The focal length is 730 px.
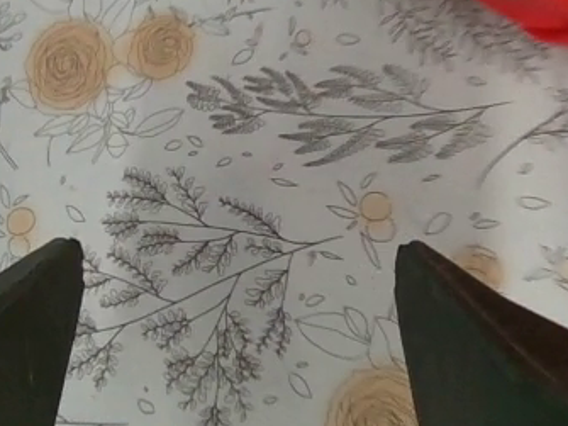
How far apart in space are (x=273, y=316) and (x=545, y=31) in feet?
0.41

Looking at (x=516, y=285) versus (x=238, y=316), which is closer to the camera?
(x=516, y=285)

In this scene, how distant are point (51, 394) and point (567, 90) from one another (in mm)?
188

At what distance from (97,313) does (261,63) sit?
11.0cm

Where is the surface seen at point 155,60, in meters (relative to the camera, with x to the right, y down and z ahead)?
(-0.050, -0.059, 0.277)

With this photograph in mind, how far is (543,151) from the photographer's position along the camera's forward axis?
239 millimetres

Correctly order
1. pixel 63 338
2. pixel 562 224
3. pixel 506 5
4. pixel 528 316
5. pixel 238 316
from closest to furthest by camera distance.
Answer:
pixel 528 316 → pixel 63 338 → pixel 506 5 → pixel 562 224 → pixel 238 316

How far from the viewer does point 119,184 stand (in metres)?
0.27

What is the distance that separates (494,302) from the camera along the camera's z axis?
110 millimetres

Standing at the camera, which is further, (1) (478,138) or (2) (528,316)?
(1) (478,138)

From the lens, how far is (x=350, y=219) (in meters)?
0.25

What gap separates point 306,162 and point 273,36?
1.94 inches

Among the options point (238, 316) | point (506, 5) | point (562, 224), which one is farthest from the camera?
point (238, 316)

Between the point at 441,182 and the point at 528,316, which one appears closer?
the point at 528,316

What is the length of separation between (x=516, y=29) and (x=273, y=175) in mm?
97

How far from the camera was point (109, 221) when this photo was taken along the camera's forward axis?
0.896 ft

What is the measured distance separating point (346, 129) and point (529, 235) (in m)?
0.07

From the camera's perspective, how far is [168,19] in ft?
0.91

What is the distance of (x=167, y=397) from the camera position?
259mm

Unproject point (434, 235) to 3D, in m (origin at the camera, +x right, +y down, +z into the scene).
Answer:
(0.049, 0.007, 0.244)

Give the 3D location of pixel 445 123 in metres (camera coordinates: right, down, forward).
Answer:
(0.054, -0.031, 0.248)

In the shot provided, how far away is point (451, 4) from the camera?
9.91 inches

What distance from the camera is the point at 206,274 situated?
262mm
